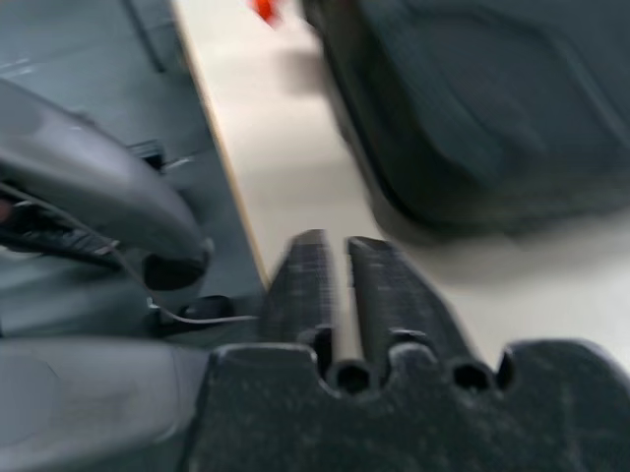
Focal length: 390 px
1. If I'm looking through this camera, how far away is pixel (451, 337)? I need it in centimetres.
7 centimetres.
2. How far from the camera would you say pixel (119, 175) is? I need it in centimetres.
43 centimetres.
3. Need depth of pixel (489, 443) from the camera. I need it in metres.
0.05 metres.
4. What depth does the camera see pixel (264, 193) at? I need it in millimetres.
170 millimetres.
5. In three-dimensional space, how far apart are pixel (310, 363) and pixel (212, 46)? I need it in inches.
8 inches.
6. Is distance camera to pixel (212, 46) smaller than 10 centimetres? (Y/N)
N.
